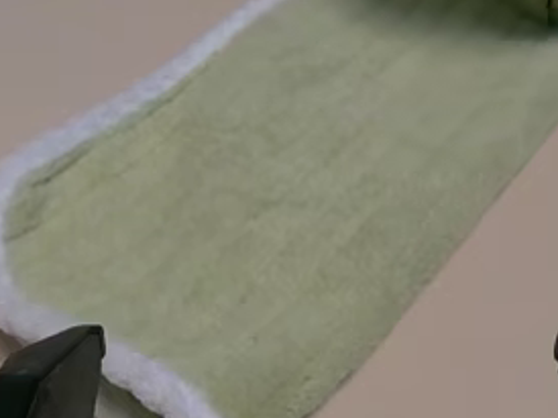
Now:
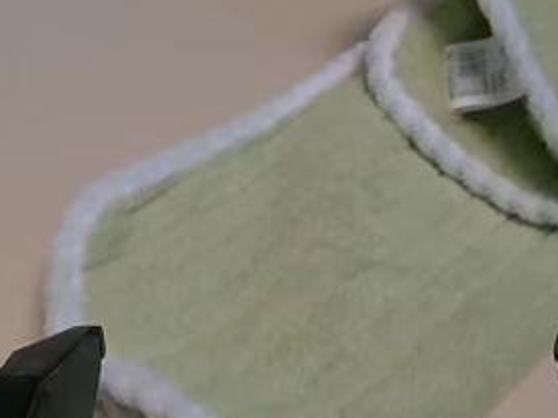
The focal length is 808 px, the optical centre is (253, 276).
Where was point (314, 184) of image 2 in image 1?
[214, 136]
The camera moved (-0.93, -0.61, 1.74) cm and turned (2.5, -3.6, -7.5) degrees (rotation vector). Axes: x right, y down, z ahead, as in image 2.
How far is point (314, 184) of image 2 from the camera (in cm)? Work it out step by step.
In image 1: (214, 136)
Lens distortion: small
Without the rotation = (214, 136) rotated by (-2.5, 3.6, 7.5) degrees = (281, 171)
Shift in x = 281 − 314 = -33 px
Pixels from centre = 281 − 253 = 28 px
Depth = (focal length × move right − pixels from centre × move ahead) / shift = (808 × (-0.93) − 28 × 1.74) / (-33) = (-751.44 − 48.72) / (-33) = -800.16 / (-33) = 24.2 cm
